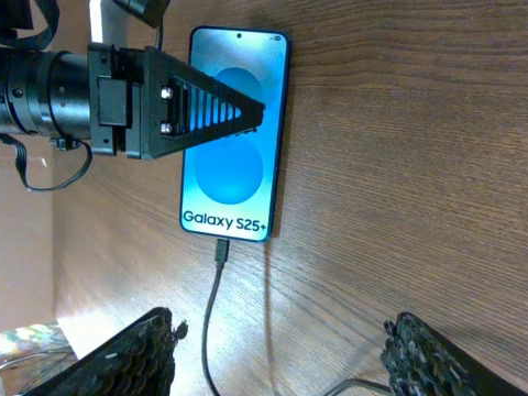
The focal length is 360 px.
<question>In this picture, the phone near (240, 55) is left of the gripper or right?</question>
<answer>Left, that's it.</answer>
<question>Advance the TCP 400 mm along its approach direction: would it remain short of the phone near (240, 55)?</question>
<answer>no</answer>
